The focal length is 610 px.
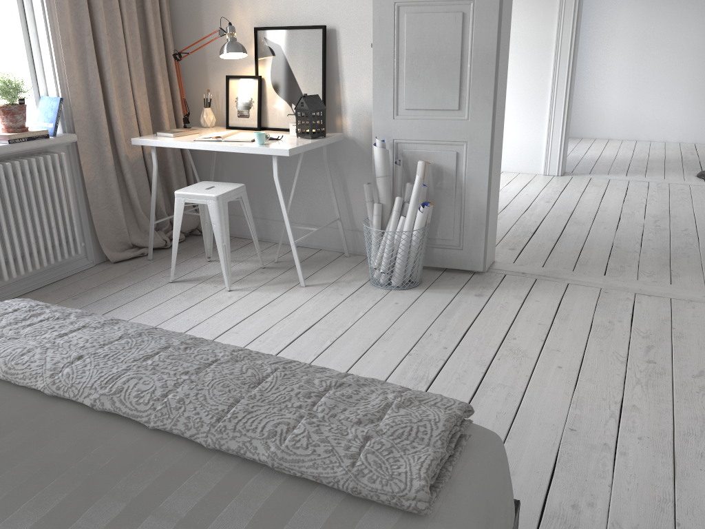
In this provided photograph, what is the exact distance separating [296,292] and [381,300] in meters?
0.48

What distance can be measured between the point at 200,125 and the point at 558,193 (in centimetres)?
318

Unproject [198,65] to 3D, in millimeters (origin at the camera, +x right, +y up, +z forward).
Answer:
(-1022, 1310, 4056)

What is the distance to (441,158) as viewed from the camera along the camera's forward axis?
3425 mm

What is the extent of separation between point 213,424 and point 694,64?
8.49 metres

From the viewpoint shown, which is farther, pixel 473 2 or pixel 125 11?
pixel 125 11

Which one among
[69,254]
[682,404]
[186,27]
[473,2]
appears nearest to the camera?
[682,404]

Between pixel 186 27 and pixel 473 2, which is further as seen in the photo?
pixel 186 27

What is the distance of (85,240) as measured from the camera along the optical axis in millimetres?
3749

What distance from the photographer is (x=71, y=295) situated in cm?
336

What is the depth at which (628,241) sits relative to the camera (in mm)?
4146

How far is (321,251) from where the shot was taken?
4.03 m

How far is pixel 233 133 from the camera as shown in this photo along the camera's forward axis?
142 inches

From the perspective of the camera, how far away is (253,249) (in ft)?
13.4

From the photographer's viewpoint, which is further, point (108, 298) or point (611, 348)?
point (108, 298)

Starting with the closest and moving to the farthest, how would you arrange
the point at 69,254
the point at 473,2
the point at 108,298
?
the point at 473,2, the point at 108,298, the point at 69,254

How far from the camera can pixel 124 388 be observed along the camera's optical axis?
4.23ft

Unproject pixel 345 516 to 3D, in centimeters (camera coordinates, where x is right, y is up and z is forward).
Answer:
(-1, -43, 102)

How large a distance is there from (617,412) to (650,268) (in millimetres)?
1708

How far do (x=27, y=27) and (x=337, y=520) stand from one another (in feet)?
11.1

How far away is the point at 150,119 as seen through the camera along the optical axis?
155 inches

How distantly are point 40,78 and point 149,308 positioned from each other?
1.46 m

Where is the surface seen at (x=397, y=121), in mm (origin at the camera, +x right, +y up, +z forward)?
(253, 790, 3428)
